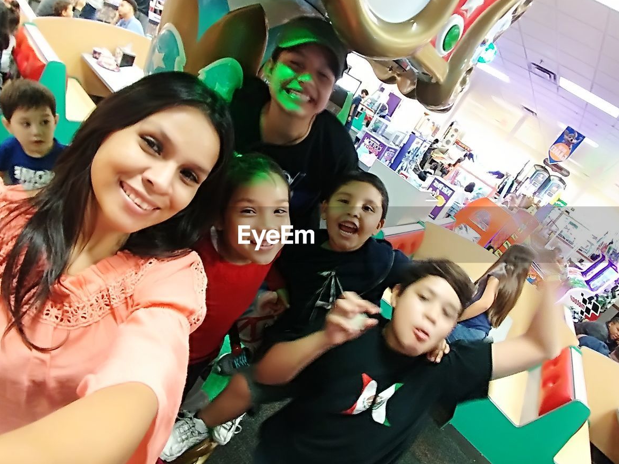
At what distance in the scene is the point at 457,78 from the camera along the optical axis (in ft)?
1.64

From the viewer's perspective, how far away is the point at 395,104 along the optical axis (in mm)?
1933

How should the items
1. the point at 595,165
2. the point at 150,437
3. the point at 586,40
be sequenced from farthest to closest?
the point at 595,165
the point at 586,40
the point at 150,437

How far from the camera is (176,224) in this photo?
47 centimetres

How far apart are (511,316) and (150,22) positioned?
3.77 metres

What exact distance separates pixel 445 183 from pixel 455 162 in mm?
2060

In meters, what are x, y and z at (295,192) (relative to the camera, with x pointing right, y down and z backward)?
(-0.02, -0.05, -0.51)

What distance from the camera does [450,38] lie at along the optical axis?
1.46 feet

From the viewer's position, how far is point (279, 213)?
49cm

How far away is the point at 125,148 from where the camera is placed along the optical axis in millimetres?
397

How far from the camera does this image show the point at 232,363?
57 centimetres

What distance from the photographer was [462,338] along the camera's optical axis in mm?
493

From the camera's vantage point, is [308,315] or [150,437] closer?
[150,437]

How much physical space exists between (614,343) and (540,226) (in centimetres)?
202

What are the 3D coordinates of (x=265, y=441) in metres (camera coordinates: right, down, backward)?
(-0.06, 0.28, -0.57)

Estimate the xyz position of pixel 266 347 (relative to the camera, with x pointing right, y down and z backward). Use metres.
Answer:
(-0.05, 0.14, -0.54)

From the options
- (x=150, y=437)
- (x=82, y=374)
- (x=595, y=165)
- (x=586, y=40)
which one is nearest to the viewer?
(x=150, y=437)

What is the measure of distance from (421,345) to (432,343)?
1 cm

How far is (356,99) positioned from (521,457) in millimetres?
678

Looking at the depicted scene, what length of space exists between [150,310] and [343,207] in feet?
0.76

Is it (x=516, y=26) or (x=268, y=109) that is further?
(x=516, y=26)

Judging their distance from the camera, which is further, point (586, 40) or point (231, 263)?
point (586, 40)

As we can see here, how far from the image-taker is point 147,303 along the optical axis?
0.44 m
